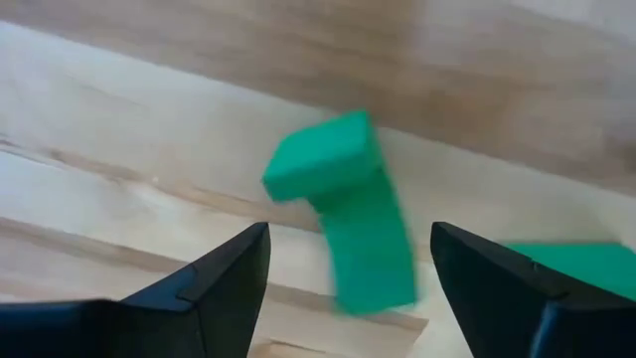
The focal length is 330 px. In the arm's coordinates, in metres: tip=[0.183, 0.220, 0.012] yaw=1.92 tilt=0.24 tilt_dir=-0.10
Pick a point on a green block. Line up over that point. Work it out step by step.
Green block: pixel (325, 169)
Going straight down, the gripper lands at: (356, 225)
Gap right in the image ≈ -0.009 m
Gap up in the image ≈ 0.027 m
Image right, in the arm's axes = (cos(yaw), sin(yaw)) = (cos(1.92), sin(1.92)) = (-0.342, 0.940)
Image up, in the arm's axes = (-sin(yaw), cos(yaw)) = (-0.940, -0.342)
Move = gap right × image right + gap up × image up = -0.009 × (-0.342, 0.940) + 0.027 × (-0.940, -0.342) = (-0.022, -0.018) m
Target = tip + move = (0.183, 0.220) + (-0.022, -0.018) = (0.161, 0.202) m
Distance to move = √((-0.022)² + (-0.018)²) = 0.028 m
Lined up before the move (within 0.02 m)? 0.028 ≥ 0.02, so no
